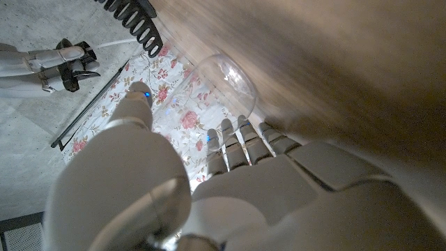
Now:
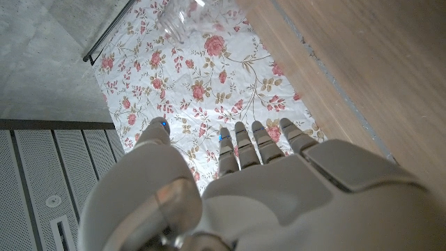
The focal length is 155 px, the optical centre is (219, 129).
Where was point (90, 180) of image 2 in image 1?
out of view
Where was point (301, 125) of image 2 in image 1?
hidden
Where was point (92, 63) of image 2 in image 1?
[61, 148]
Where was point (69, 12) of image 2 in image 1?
[39, 106]
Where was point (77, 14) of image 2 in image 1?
[48, 106]
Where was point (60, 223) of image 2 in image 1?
out of view
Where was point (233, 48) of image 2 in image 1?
[205, 120]
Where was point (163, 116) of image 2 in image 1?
hidden
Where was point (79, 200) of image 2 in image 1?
out of view
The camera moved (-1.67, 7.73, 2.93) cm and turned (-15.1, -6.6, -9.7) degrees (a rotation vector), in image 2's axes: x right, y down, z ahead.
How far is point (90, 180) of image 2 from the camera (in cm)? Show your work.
Same point in image 1: out of view, so can't triangulate
Depth: about 126.0 cm
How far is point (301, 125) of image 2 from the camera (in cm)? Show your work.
Same point in image 1: hidden, so can't triangulate
Depth: about 49.4 cm
